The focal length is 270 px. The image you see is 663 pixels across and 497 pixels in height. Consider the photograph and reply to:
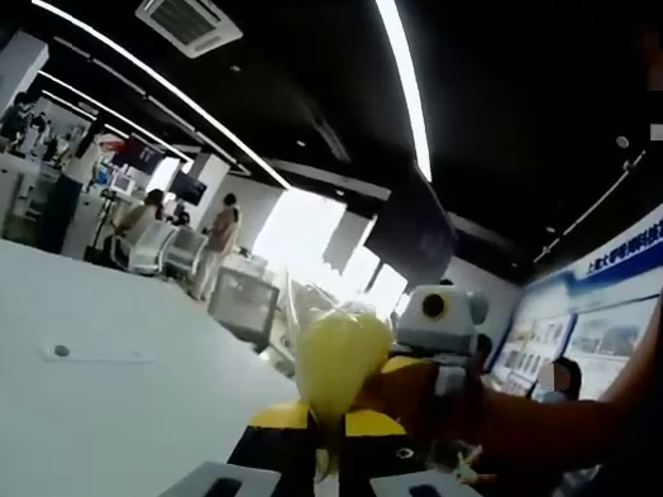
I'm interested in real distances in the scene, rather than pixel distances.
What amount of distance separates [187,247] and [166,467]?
295.3 centimetres

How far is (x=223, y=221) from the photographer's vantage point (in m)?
3.331

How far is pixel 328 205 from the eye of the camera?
5.177 metres

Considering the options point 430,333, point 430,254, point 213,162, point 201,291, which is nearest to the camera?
point 430,333

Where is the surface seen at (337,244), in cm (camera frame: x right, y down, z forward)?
(10.3, -6.7, 485.8)

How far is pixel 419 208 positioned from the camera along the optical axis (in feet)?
2.972

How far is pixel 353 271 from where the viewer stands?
4606mm

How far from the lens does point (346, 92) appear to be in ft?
7.854

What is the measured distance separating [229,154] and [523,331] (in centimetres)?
610.8

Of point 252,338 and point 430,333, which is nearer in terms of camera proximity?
point 430,333

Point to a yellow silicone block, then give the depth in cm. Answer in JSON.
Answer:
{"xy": [340, 350], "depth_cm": 10.8}

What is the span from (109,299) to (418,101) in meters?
1.914

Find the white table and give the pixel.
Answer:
(49, 429)

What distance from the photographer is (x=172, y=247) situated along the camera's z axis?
269.4 cm

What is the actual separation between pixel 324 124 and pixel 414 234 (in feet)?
8.315

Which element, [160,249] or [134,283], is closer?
[134,283]

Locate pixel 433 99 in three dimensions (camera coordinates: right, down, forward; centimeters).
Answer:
(84.3, -126.8, 187.8)

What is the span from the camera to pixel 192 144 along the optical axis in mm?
5456

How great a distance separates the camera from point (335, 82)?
7.511 feet
